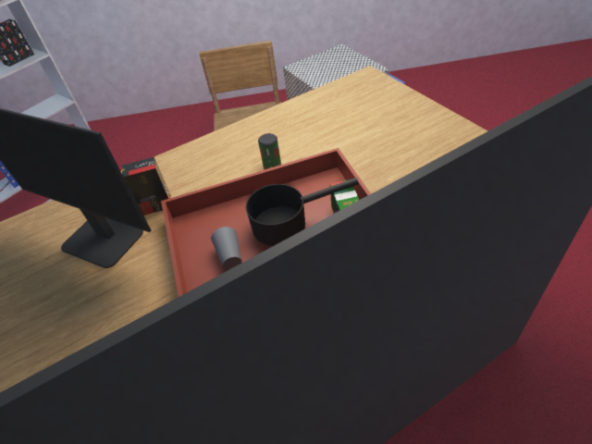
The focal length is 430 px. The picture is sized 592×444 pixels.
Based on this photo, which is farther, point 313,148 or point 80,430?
point 313,148

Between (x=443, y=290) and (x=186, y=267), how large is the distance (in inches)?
27.88

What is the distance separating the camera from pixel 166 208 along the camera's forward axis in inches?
52.53

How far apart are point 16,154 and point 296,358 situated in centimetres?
95.7

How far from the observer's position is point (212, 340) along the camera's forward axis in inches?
26.41

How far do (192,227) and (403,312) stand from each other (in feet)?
2.292

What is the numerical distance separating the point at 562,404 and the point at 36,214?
7.064 ft

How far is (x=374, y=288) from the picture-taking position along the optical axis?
86.4 centimetres

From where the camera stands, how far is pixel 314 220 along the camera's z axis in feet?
4.332

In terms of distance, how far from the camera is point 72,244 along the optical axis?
1349 millimetres

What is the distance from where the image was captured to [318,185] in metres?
1.428

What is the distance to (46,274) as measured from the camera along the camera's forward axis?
1.288 meters

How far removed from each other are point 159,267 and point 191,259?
0.097 metres

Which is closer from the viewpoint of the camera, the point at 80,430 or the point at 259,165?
the point at 80,430

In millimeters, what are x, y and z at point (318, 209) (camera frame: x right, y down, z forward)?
(71, -39, 1351)

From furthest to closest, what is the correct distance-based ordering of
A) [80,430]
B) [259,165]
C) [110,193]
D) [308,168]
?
[259,165] > [308,168] > [110,193] > [80,430]

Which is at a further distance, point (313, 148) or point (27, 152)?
point (313, 148)

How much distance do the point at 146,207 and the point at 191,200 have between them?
16.0cm

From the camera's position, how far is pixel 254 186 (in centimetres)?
141.8

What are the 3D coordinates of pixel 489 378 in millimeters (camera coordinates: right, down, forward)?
(840, 680, 1867)

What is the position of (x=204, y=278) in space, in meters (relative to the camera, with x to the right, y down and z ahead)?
(-0.256, 0.160, 1.210)

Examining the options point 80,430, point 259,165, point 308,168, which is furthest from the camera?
point 259,165

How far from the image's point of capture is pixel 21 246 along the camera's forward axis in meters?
1.381
